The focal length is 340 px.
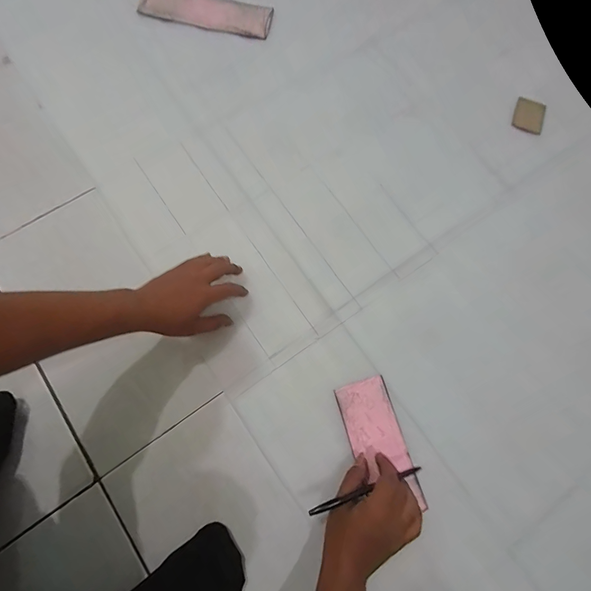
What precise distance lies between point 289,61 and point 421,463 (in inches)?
31.48

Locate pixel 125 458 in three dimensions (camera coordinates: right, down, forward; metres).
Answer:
(-0.236, 0.227, 0.473)

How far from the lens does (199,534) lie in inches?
17.41

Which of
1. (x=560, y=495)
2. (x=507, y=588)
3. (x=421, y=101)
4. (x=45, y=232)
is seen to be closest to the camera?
(x=507, y=588)

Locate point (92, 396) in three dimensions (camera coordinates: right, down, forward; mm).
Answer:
(-294, 147, 493)

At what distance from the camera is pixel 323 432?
0.494m

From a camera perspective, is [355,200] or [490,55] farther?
[490,55]

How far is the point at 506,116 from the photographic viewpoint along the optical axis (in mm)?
657

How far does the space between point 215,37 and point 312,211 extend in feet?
1.340

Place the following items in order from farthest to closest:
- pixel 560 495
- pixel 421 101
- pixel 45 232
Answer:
pixel 421 101
pixel 45 232
pixel 560 495

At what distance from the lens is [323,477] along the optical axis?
1.571 ft

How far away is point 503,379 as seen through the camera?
66.5 cm

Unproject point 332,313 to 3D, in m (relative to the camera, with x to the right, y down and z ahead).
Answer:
(0.058, 0.028, 0.535)

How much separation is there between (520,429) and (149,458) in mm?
602

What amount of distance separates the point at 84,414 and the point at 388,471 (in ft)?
1.390

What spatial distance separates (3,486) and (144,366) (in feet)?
0.745

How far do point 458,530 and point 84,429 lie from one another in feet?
1.867

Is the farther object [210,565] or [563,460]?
[563,460]

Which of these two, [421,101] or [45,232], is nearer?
[45,232]

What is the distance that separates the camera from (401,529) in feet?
1.331

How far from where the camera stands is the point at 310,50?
660 millimetres

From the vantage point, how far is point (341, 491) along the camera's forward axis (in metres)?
0.432

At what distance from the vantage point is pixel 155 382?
1.646 feet
